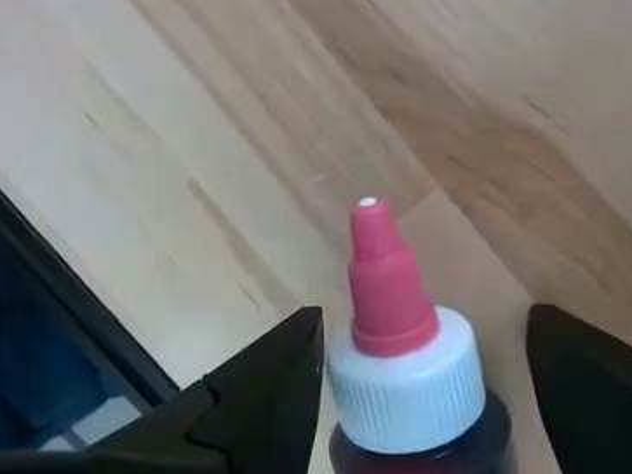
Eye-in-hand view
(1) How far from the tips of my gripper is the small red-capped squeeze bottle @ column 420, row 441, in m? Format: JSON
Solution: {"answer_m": 0.023}
